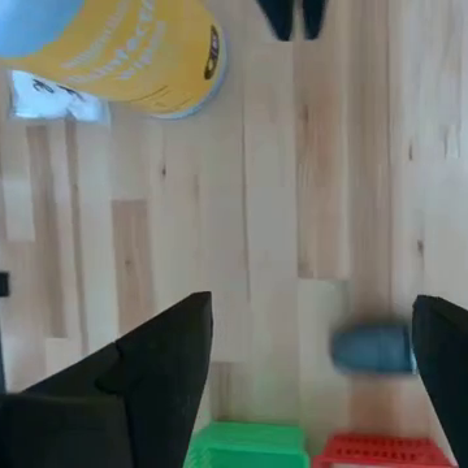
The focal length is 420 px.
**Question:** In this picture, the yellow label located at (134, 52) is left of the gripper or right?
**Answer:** Left

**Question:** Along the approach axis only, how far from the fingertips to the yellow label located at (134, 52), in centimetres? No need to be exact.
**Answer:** About 16 centimetres

